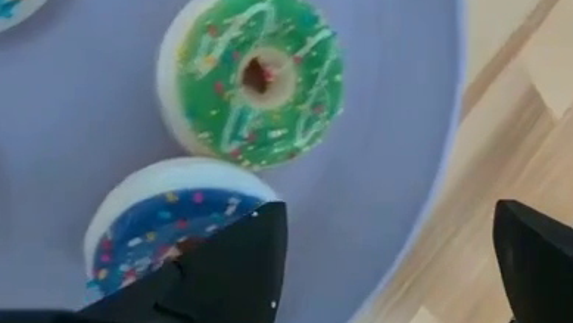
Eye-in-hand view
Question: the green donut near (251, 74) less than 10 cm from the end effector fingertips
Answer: Yes

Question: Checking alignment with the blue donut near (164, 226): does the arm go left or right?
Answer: Left

